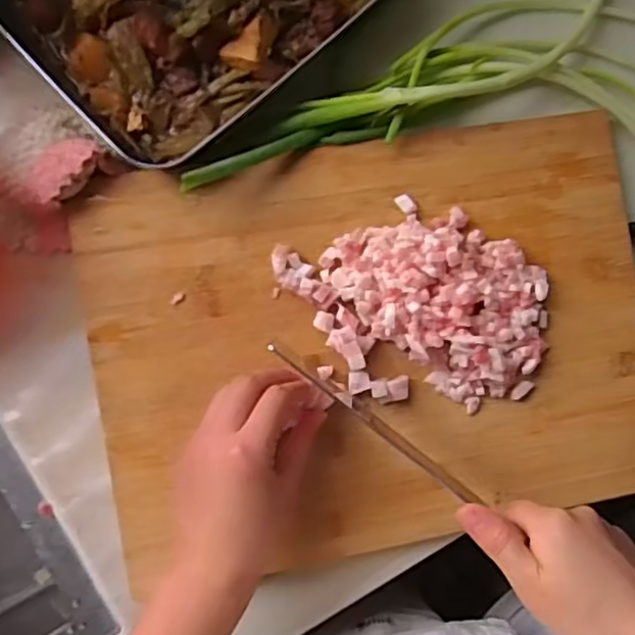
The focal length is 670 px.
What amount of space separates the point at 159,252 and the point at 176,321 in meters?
0.050

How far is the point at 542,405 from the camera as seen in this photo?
0.488 meters

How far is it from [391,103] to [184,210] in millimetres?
165

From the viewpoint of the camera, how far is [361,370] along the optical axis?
0.484 m

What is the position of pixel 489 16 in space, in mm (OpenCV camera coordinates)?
(137, -236, 508)

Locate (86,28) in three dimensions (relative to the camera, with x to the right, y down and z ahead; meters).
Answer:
(-0.154, -0.202, 0.505)

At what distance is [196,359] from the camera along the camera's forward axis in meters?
0.497

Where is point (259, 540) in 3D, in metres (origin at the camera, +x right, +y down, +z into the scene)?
(-0.030, 0.132, 0.414)

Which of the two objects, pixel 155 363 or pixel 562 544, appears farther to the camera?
pixel 155 363

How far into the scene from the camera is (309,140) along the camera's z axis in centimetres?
49.3

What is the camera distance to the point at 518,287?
47.1 centimetres

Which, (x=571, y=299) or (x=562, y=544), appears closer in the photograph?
(x=562, y=544)

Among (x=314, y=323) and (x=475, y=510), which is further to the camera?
(x=314, y=323)

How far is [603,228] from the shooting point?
0.489 meters

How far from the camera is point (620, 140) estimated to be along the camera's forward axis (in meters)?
0.498

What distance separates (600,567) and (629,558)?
3.1cm

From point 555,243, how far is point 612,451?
6.54 inches

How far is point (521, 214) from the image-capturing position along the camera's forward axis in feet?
1.598

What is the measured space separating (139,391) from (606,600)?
333 millimetres

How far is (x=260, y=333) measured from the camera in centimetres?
49.8

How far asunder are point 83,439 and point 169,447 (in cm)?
6.6
